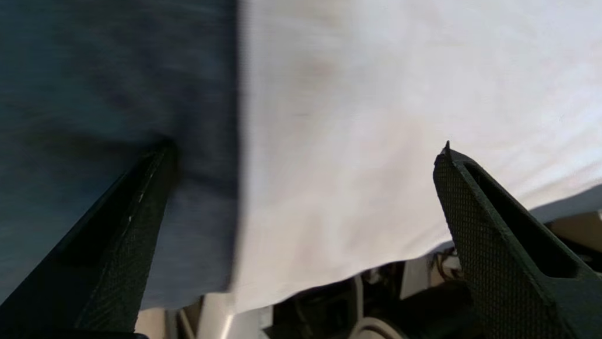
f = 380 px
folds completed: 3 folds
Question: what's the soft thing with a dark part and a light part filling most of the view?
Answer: It looks like fabric, possibly one two-tone cloth or two pieces side by side.

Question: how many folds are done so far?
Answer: 3 folds are done so far.

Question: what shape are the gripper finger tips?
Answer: tapered, narrowing to a point

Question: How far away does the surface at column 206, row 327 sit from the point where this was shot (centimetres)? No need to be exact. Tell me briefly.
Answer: Maybe 55 centimetres.

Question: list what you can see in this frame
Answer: Dark and pale fabric, two black ridged gripper fingers, and some blurry dark and light items along the bottom.

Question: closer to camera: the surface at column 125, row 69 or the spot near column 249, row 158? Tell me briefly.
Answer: The surface at column 125, row 69, I think.

